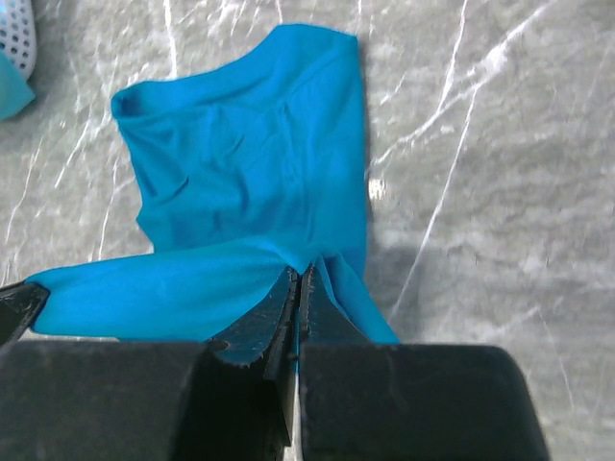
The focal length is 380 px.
Q: Need the closer of the spot at (85, 191) and the spot at (480, 128) to the camera.
Options: the spot at (480, 128) | the spot at (85, 191)
A: the spot at (480, 128)
Q: what depth is the spot at (138, 330) at
Options: 208 millimeters | 95 millimeters | 43 millimeters
A: 208 millimeters
Q: Need to know if the spot at (260, 157) is further from the camera than the spot at (315, 291).
Options: No | Yes
A: Yes
